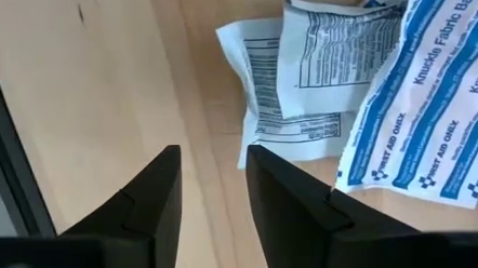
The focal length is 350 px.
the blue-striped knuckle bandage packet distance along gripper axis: 0.5 inches.
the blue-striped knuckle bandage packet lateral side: Right.
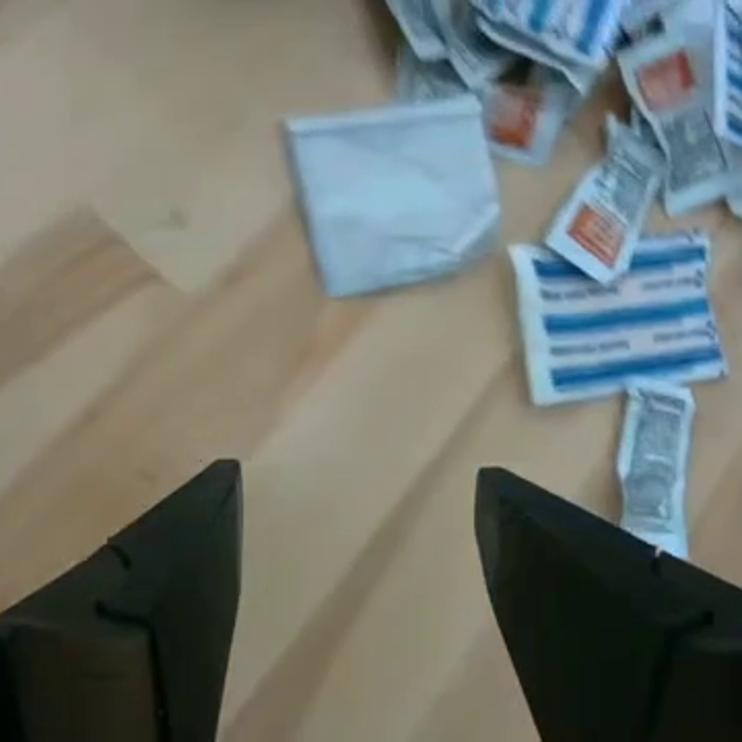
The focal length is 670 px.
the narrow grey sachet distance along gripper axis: 4.4 inches.
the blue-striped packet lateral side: Right.
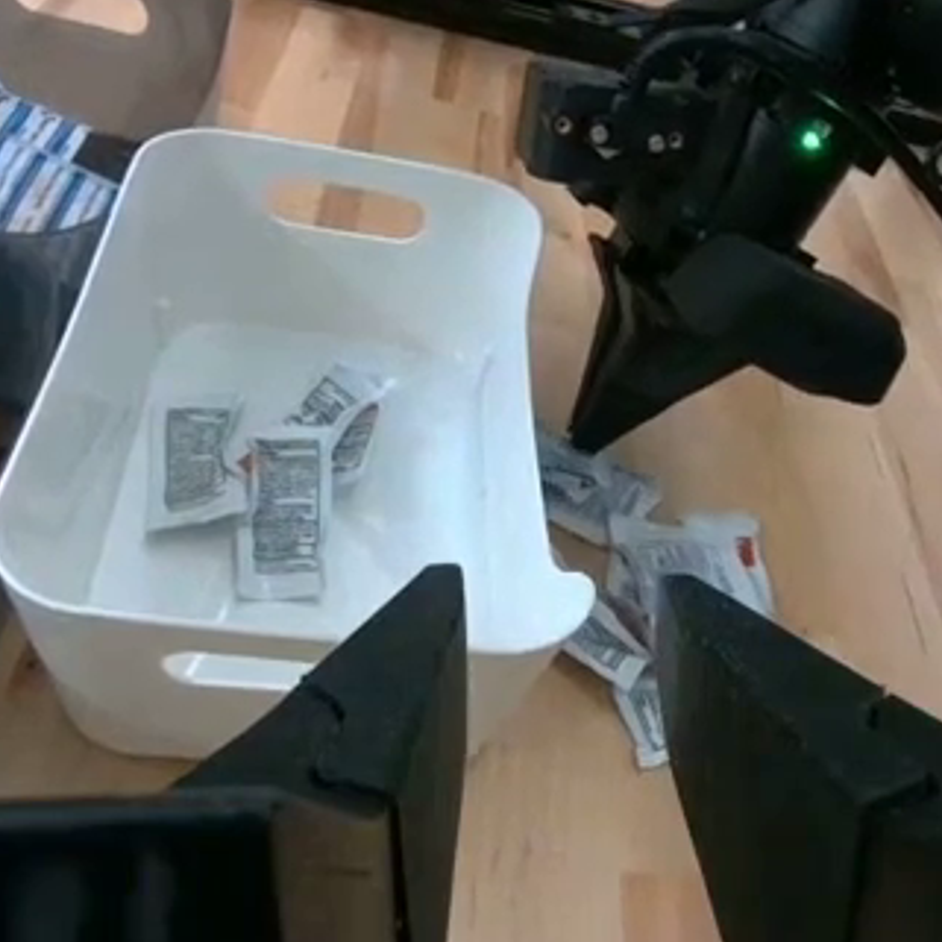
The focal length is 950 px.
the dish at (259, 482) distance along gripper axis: 7.6 inches.
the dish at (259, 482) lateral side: Left.
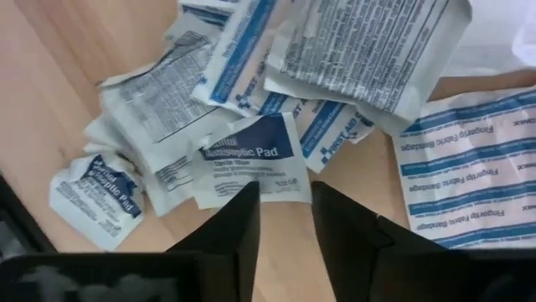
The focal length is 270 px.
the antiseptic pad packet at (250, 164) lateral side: Left.
